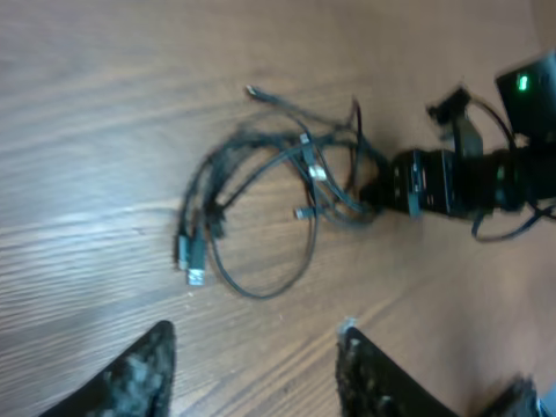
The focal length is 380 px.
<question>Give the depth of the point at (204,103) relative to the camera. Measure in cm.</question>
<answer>35.3</answer>
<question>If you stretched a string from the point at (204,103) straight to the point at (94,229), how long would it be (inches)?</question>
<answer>6.0</answer>
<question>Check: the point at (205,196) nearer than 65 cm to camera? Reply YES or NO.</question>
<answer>YES</answer>
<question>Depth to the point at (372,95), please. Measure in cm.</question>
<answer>49.6</answer>
